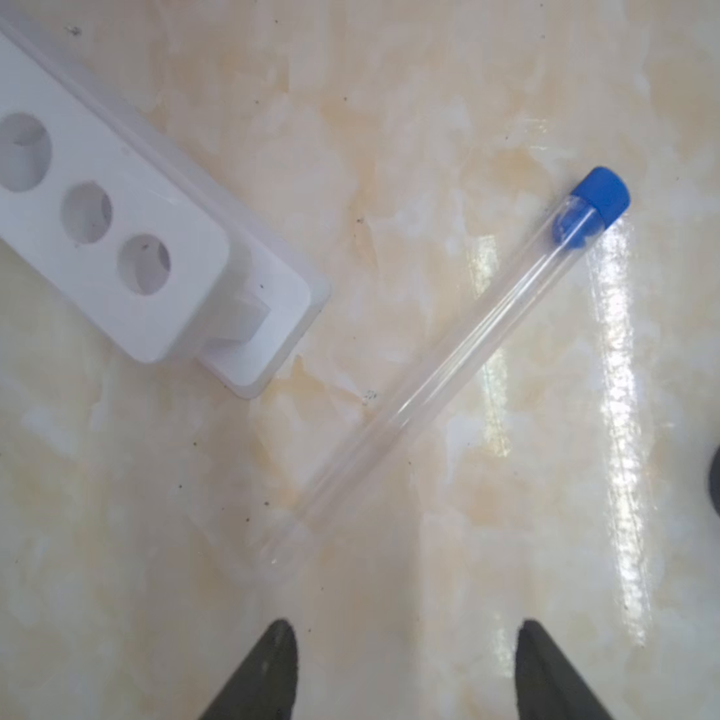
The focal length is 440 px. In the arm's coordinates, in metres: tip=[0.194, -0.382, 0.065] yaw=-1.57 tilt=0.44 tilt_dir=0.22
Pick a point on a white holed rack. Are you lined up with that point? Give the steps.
White holed rack: at (62, 185)
Spot straight below the gripper: (415, 545)
Gap right in the image ≈ -0.081 m
Gap up in the image ≈ 0.097 m
Image right, in the arm's axes = (cos(yaw), sin(yaw)) = (cos(-1.57), sin(-1.57)) = (0.001, -1.000)
Image up, in the arm's axes = (-sin(yaw), cos(yaw)) = (1.000, 0.001)
Move = gap right · image right + gap up · image up = -0.081 · (0.001, -1.000) + 0.097 · (1.000, 0.001) = (0.097, 0.081) m
New position = tip + move = (0.194, -0.382) + (0.097, 0.081) = (0.291, -0.301) m
Length of the move = √(0.097² + 0.081²) = 0.126 m
Lined up (within 0.02 m)? 0.126 ≥ 0.02, so no
